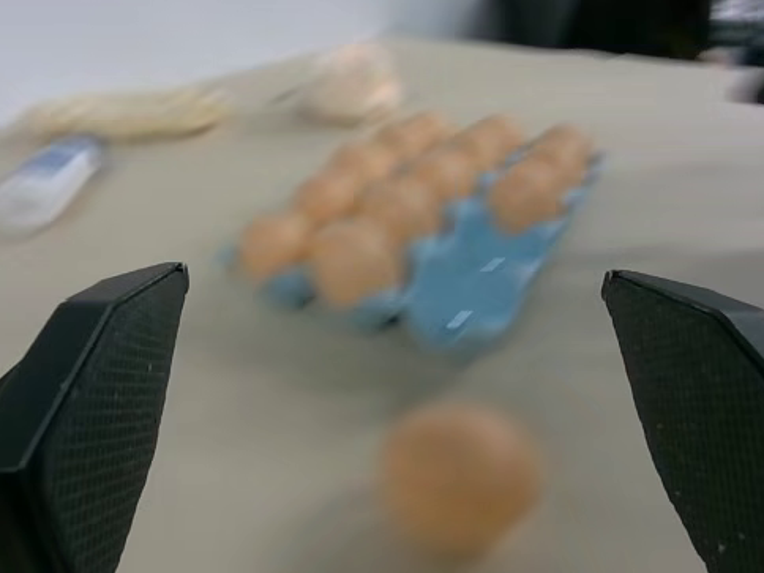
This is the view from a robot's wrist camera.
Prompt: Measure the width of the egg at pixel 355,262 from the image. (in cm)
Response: 3.6

